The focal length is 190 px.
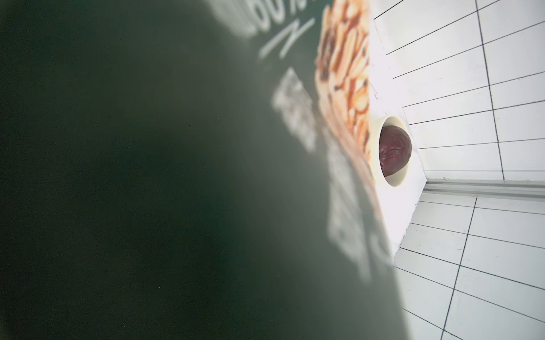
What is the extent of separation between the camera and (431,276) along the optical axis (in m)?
0.436

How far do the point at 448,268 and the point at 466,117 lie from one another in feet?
1.049

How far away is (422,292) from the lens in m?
0.425

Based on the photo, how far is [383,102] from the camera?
0.425 meters

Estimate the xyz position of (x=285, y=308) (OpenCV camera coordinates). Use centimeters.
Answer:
(0.7, 4.6, 6.7)

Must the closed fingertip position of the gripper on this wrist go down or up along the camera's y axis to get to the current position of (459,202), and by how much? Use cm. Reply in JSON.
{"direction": "down", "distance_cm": 3.0}

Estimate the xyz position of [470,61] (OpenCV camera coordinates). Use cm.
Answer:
(39.9, -19.7, 37.0)

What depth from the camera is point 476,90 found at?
0.390m

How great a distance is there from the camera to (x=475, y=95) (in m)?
0.394

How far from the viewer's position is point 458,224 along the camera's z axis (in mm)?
479

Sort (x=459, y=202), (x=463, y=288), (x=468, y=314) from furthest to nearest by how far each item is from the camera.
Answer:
1. (x=459, y=202)
2. (x=463, y=288)
3. (x=468, y=314)

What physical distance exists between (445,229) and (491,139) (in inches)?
8.66

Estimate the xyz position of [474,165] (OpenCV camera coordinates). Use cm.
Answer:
(51.6, -1.1, 47.0)

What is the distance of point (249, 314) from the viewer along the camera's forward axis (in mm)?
65

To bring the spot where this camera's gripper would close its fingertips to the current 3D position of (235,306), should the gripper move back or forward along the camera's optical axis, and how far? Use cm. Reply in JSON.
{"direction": "back", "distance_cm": 2.9}

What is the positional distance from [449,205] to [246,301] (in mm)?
688

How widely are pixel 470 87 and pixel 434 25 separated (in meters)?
0.143

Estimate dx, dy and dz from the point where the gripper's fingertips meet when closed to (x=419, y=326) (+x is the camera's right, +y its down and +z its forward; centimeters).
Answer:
(31.4, 24.7, 29.3)

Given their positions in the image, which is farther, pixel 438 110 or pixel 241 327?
pixel 438 110

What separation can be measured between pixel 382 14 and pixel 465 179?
1.455 ft

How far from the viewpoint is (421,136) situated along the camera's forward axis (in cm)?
50.5

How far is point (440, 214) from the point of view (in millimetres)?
522

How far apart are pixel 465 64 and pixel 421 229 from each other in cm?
37.6

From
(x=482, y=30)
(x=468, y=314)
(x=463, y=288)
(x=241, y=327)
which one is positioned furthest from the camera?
(x=463, y=288)

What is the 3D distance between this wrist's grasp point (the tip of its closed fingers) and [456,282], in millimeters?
542

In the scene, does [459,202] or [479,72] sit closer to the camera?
[479,72]

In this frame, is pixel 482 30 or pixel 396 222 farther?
pixel 396 222
